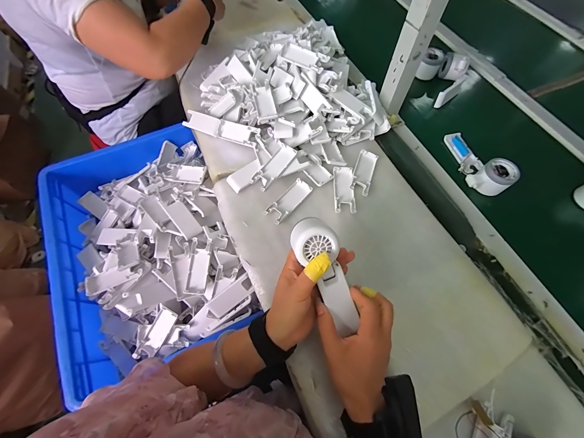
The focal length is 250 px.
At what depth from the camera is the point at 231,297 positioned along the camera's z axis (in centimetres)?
47.5

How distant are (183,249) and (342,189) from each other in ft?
1.097

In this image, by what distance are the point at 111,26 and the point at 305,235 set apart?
0.527m

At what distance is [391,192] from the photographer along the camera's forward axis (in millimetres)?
490

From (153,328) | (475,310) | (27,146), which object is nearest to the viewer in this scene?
(475,310)

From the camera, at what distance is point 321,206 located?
1.613ft

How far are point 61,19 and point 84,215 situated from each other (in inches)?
15.97

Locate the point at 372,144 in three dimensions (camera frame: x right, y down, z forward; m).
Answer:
(0.173, -0.160, 0.546)

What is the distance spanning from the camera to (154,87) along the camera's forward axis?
728mm

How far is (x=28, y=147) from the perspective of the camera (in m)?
1.267

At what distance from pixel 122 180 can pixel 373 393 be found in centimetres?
67.4

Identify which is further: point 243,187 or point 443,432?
point 243,187

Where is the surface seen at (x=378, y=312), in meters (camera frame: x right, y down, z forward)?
(0.105, 0.113, 0.309)

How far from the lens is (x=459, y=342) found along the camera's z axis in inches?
15.07

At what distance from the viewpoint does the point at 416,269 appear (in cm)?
43.2

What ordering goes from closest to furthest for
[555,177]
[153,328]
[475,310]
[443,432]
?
[443,432]
[475,310]
[153,328]
[555,177]

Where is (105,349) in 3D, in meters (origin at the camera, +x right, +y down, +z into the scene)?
(-0.378, 0.263, 0.513)

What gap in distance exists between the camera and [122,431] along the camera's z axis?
198 mm

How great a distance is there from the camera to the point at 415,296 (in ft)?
1.373

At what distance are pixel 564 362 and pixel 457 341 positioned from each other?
168mm

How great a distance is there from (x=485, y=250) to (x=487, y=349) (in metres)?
0.167

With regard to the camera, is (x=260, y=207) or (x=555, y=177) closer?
(x=260, y=207)

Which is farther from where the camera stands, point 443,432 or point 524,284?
point 524,284
